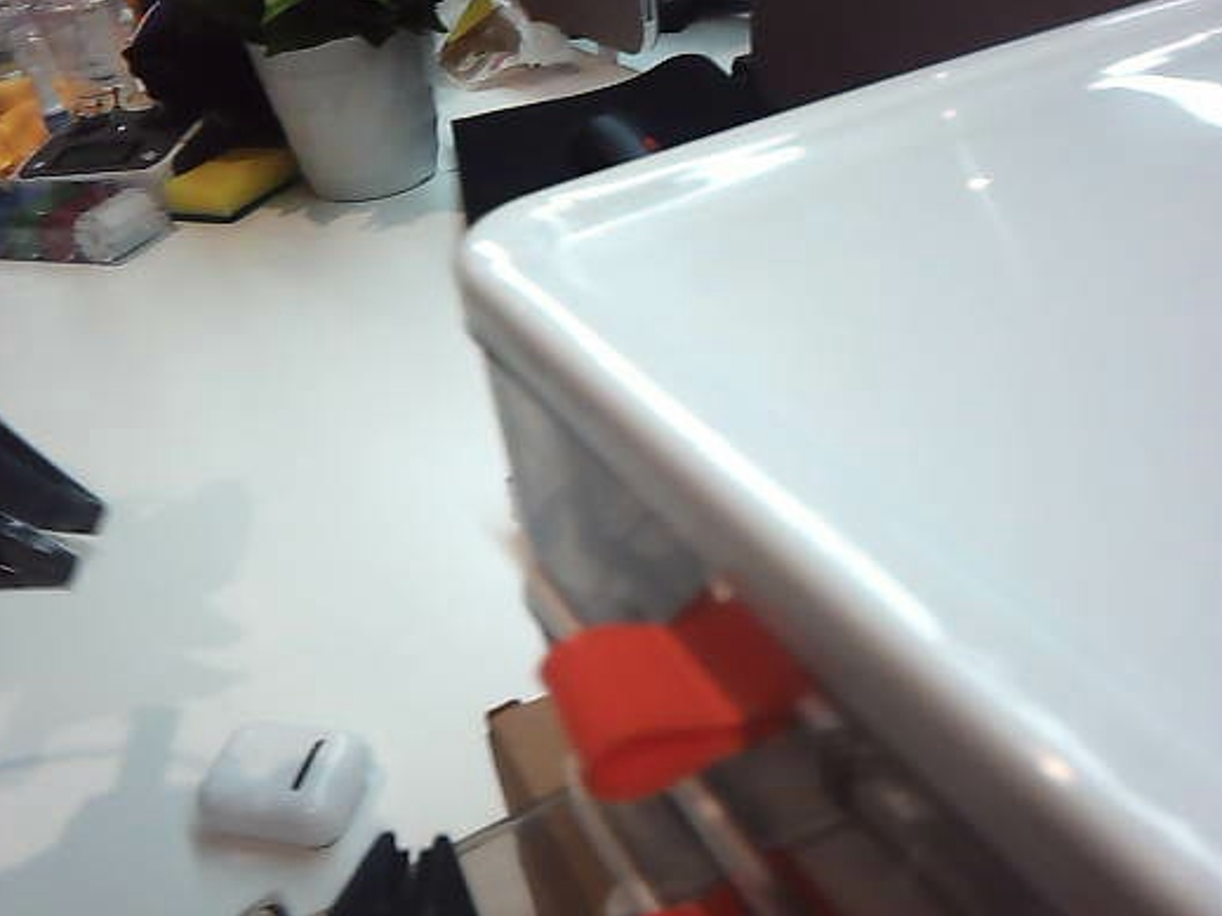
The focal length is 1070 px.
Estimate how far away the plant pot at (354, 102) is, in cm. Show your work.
True span ≈ 13.3 cm
Opposite edges: (340, 42), (355, 199)
Span in the image = √((355 − 340)² + (199 − 42)²) = 158 px
Depth = focal length × true span / span in the image = 1070 × 13.3 / 158 = 90.1 cm
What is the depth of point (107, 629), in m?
0.492
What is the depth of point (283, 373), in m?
0.681
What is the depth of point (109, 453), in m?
0.631
